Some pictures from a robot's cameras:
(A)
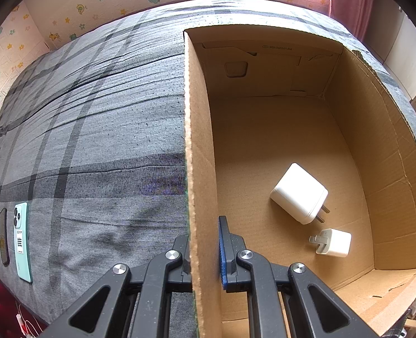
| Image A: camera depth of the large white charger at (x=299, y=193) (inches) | 5.8 |
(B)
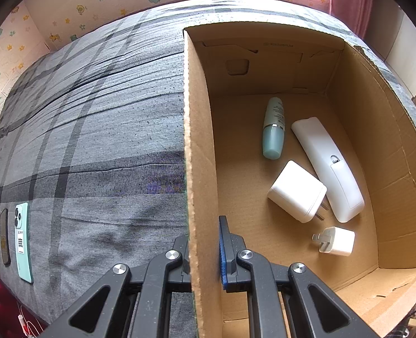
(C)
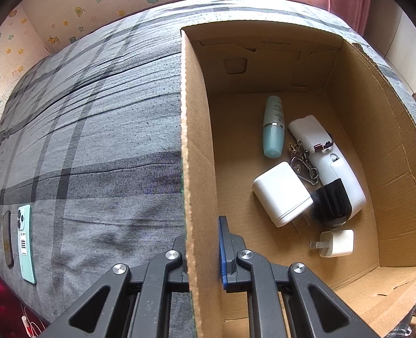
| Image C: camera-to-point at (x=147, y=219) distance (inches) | 6.9 |
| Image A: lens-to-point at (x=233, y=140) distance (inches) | 8.2 |
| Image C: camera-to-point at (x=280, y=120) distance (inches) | 7.0 |
